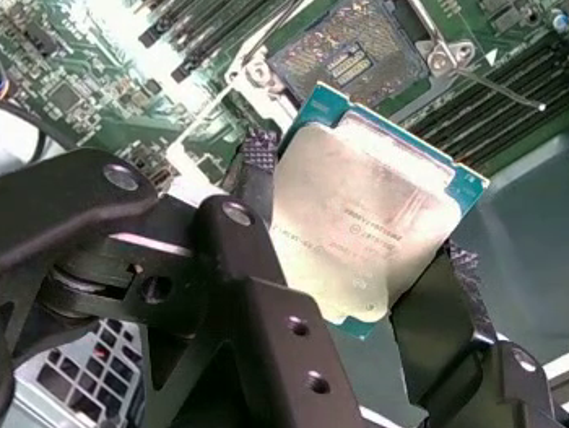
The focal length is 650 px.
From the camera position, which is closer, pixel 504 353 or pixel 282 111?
pixel 504 353

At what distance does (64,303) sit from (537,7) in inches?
10.42

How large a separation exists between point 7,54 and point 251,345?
28.8 centimetres

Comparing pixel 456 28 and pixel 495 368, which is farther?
pixel 456 28

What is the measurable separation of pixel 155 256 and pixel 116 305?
0.035 ft

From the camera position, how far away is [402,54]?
0.307 meters

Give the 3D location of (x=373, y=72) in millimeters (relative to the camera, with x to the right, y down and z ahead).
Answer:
(42, -66, 312)

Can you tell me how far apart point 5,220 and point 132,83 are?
0.252 m

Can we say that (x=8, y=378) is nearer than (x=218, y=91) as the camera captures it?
Yes

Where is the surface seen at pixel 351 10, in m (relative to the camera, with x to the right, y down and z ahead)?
(0.031, -0.091, 0.300)

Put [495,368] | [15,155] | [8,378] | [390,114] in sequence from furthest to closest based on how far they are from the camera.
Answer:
[15,155] → [390,114] → [495,368] → [8,378]

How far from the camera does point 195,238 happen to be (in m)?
0.114

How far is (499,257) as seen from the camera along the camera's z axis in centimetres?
28.4

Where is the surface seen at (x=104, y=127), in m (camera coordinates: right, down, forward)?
(-0.091, -0.043, 0.336)

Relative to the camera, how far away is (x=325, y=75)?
314 millimetres

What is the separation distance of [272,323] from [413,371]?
0.220 feet

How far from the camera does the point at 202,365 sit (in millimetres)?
93

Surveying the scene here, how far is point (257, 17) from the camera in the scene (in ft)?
0.996

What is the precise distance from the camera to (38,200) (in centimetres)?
9.0

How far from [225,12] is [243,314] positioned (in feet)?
0.793

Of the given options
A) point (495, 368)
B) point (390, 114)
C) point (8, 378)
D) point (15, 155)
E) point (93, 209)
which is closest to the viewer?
point (8, 378)

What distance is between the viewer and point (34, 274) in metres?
0.088

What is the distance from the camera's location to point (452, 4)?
0.297 m
